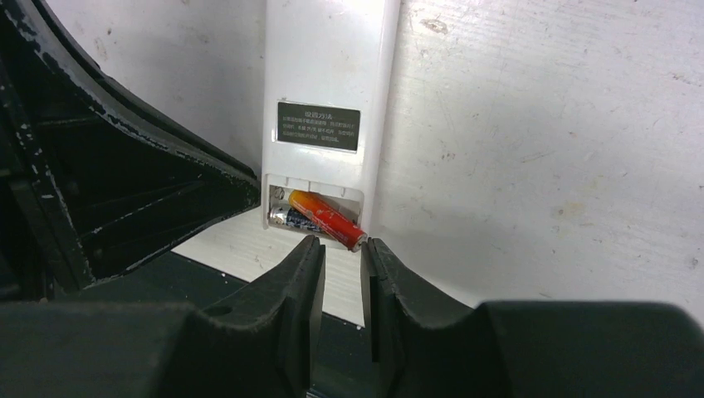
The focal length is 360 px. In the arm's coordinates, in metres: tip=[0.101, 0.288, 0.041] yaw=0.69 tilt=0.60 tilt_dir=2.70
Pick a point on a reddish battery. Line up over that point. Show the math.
Reddish battery: at (306, 202)
Where the gripper would land: (349, 231)
Error right in the image ≈ -0.022 m
Error up in the image ≈ 0.009 m
Image right, in the arm's axes = (cos(yaw), sin(yaw)) = (cos(0.69), sin(0.69)) = (0.771, 0.637)
Image up, in the arm's axes = (-sin(yaw), cos(yaw)) = (-0.637, 0.771)
Move = error right × image right + error up × image up = -0.022 × (0.771, 0.637) + 0.009 × (-0.637, 0.771) = (-0.023, -0.007) m
Goal = tip + move = (0.101, 0.288) + (-0.023, -0.007) = (0.078, 0.281) m
Distance to move = √((-0.023)² + (-0.007)²) = 0.024 m
Lined up before the move (within 0.02 m)? 0.024 ≥ 0.02, so no
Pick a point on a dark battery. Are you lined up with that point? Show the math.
Dark battery: at (285, 215)
Where the gripper would land: (349, 231)
Error right in the image ≈ -0.035 m
Error up in the image ≈ 0.000 m
Image right, in the arm's axes = (cos(yaw), sin(yaw)) = (cos(0.69), sin(0.69)) = (0.771, 0.637)
Image up, in the arm's axes = (-sin(yaw), cos(yaw)) = (-0.637, 0.771)
Move = error right × image right + error up × image up = -0.035 × (0.771, 0.637) + 0.000 × (-0.637, 0.771) = (-0.027, -0.022) m
Goal = tip + move = (0.101, 0.288) + (-0.027, -0.022) = (0.074, 0.266) m
Distance to move = √((-0.027)² + (-0.022)²) = 0.035 m
Lined up (within 0.02 m)? 0.035 ≥ 0.02, so no
